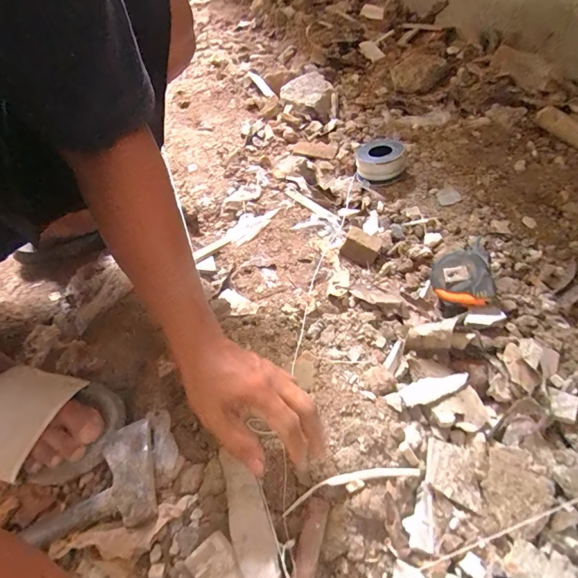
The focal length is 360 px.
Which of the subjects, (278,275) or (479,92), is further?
(479,92)

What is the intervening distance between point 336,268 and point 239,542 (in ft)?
1.16

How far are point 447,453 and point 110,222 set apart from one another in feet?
1.27

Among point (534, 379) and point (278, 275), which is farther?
point (278, 275)

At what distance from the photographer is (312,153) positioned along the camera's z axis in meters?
0.74

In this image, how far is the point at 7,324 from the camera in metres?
0.51

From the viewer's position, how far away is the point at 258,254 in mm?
572

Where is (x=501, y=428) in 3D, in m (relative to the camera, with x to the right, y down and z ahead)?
(0.232, 0.151, 0.387)

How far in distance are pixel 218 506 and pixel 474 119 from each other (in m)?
0.80

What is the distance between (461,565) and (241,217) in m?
0.55

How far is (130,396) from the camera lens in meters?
0.42

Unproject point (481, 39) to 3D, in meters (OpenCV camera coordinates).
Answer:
(0.558, -0.723, 1.032)

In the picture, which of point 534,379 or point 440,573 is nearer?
point 440,573

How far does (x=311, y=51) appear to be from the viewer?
1.03 metres

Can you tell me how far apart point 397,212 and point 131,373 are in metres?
0.46

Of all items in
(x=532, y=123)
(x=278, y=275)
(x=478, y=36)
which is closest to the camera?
(x=278, y=275)

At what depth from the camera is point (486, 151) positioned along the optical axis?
0.66 m

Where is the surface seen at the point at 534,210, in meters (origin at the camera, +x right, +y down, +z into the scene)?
(0.378, -0.120, 0.547)

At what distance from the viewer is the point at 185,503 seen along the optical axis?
35.3cm

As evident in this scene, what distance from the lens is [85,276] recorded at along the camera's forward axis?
1.818 ft

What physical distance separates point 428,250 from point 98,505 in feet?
1.63

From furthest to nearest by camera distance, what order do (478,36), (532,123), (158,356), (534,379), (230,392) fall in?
(478,36) > (532,123) > (158,356) > (534,379) > (230,392)

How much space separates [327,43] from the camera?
103.3 centimetres
